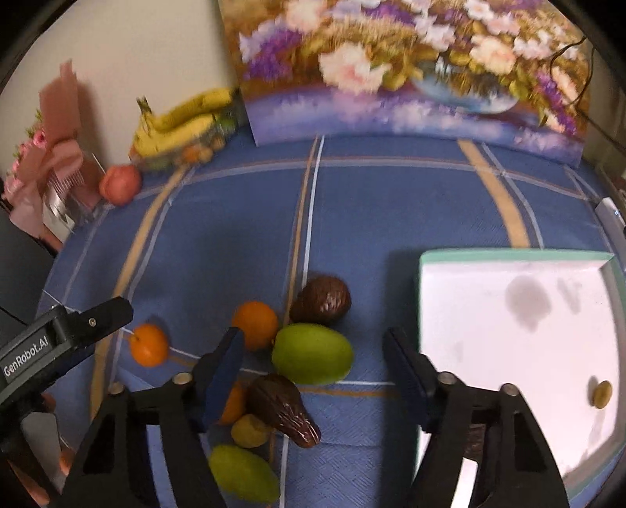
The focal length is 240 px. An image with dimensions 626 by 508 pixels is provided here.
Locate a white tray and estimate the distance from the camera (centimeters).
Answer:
(517, 256), 13.8 centimeters

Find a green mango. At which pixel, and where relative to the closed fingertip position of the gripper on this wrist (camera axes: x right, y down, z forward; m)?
[312, 354], offset (-0.001, 0.012, 0.001)

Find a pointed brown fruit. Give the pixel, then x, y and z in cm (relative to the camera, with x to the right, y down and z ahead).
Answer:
[286, 410], at (-1.5, 8.3, 12.2)

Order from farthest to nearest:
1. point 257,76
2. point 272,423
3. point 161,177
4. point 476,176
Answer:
point 161,177
point 257,76
point 476,176
point 272,423

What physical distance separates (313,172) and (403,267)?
14.5 cm

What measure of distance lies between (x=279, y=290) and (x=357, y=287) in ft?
0.199

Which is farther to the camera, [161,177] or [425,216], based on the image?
[161,177]

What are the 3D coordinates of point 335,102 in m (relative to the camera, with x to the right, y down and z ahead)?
(0.030, -0.212, 0.251)

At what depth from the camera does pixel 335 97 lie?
0.809 feet

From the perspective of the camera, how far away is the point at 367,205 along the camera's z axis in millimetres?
213

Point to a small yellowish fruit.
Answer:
[601,394]

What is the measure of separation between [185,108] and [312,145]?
0.210 m

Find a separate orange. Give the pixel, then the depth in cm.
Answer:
(149, 345), 15.6 cm

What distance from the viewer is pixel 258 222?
0.227m

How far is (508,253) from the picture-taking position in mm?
137

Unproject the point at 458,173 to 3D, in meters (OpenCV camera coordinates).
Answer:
(0.162, -0.105, 0.216)

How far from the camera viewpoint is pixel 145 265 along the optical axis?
0.233m

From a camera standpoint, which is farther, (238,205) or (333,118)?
(333,118)

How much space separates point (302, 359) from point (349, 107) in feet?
0.954

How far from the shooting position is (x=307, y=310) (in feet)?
0.504

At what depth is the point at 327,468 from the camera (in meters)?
0.117

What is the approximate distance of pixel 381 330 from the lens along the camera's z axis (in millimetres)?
159

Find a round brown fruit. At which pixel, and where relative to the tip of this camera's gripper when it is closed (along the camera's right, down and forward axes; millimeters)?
[321,300], offset (5, -16, 22)
